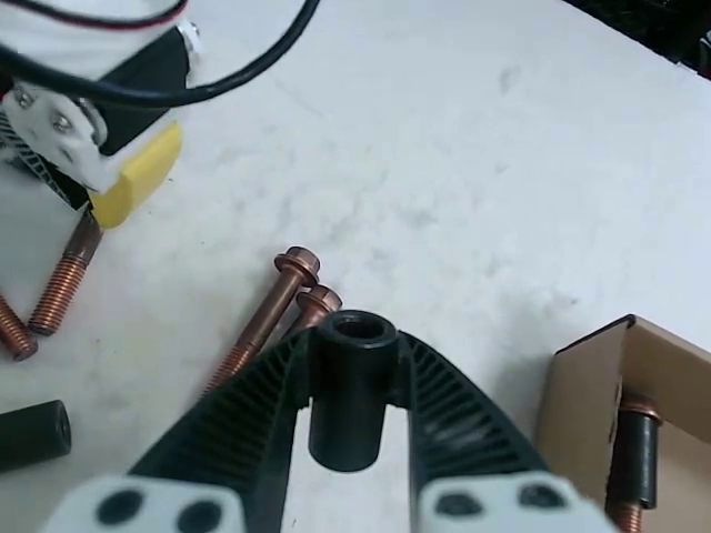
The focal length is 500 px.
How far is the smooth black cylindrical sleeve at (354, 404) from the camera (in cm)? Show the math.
Physical span ≈ 4.3 cm
Edge pixels: (350, 471), (360, 310)
Span in the image = √((360 - 350)² + (471 - 310)²) = 161 px
Distance from the camera = focal length × physical span / span in the image = 500 × 4.3 / 161 = 13.4 cm
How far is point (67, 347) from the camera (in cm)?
18.1
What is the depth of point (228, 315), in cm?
20.1
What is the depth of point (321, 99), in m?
0.269
